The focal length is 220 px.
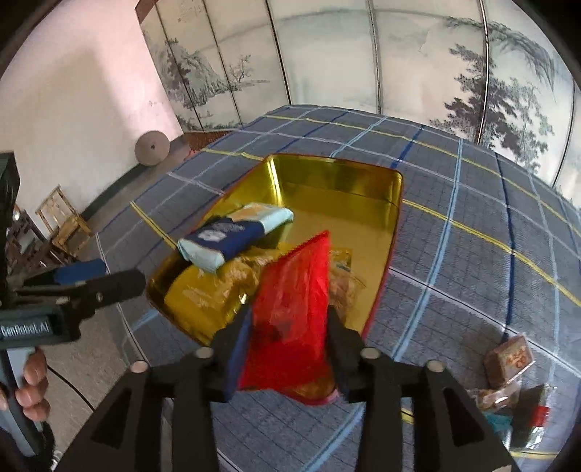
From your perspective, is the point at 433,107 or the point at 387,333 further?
the point at 433,107

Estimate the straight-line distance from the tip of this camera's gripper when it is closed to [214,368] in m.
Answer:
0.066

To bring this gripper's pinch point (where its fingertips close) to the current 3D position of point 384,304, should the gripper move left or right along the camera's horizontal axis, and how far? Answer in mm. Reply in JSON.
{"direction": "right", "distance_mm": 83}

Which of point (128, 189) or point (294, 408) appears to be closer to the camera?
point (294, 408)

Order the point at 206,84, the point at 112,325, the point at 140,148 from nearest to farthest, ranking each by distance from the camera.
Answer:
the point at 112,325 → the point at 206,84 → the point at 140,148

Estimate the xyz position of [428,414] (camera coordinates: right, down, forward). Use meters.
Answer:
(0.045, 0.052, 0.045)

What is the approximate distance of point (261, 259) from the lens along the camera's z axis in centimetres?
18.6

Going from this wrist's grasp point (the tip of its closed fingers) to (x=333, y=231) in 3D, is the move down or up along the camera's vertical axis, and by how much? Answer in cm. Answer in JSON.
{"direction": "up", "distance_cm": 5.8}

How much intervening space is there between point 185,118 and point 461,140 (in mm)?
2153

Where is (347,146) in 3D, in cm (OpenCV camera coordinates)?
(11.2, -19.0, 36.4)

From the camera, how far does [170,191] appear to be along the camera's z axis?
1.238 feet

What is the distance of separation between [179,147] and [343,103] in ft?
8.029

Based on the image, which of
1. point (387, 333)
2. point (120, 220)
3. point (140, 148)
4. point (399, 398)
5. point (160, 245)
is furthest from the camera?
point (140, 148)

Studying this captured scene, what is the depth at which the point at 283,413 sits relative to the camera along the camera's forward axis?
0.133m

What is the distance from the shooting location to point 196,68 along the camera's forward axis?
3.719 feet

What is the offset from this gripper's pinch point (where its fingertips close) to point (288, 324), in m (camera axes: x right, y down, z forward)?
(0.000, -0.002, -0.029)

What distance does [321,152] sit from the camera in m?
0.361

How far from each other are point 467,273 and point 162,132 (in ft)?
9.994

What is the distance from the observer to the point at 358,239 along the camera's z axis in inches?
8.84

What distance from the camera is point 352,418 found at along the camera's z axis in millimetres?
121

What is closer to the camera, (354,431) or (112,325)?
(354,431)

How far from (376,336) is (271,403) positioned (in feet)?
0.319

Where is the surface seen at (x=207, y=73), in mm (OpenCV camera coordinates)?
(-554, -1263, 1136)

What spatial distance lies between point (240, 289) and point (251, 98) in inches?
56.10

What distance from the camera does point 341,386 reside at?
68mm

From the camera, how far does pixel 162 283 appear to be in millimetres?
181

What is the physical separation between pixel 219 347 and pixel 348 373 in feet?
0.165
